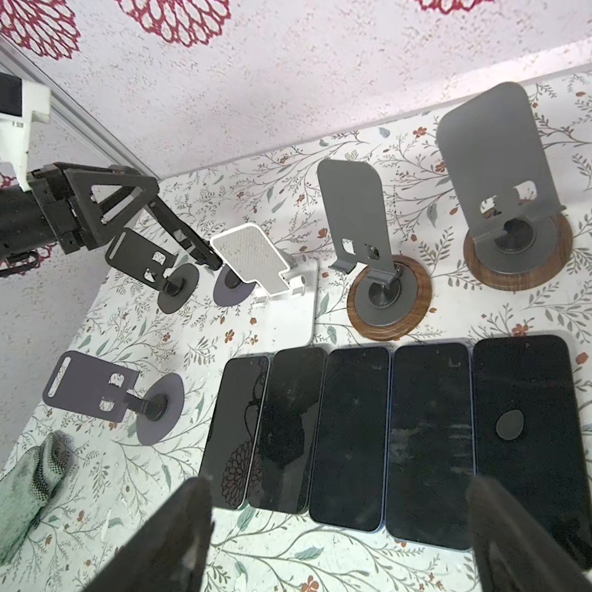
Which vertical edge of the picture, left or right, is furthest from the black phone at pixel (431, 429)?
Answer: left
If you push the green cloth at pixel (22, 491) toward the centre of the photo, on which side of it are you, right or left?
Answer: left
